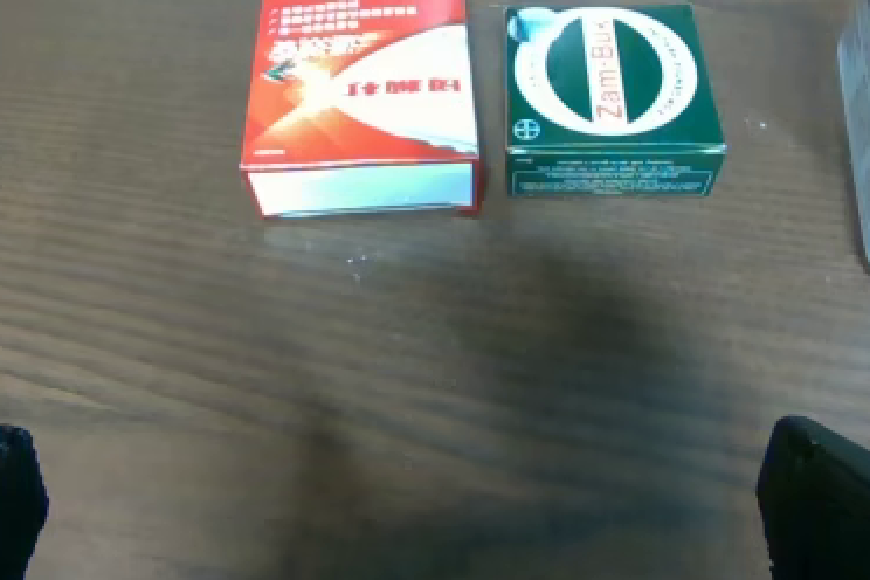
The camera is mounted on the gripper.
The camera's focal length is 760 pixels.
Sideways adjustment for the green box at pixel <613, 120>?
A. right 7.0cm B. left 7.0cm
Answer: A
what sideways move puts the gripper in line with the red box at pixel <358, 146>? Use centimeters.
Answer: Left 0.6cm
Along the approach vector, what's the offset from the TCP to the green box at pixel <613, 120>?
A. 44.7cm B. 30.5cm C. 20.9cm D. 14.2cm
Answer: D
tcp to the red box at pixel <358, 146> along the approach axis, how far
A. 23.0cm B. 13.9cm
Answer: B
